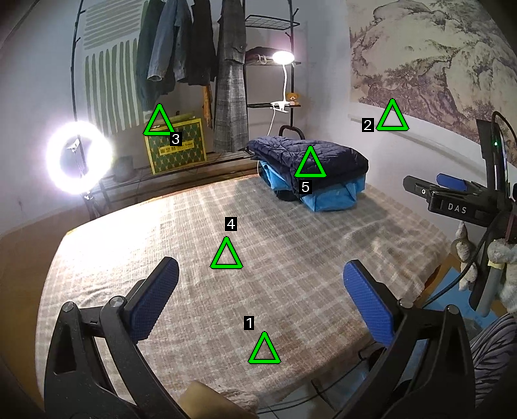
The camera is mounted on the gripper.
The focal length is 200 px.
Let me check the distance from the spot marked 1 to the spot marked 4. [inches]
9.1

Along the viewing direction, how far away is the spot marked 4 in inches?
17.0

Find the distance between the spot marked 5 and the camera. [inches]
20.1

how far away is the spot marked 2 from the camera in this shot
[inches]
35.7

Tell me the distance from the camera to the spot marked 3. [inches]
39.5

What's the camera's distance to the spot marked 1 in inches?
9.9

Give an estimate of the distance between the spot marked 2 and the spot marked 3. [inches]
54.7

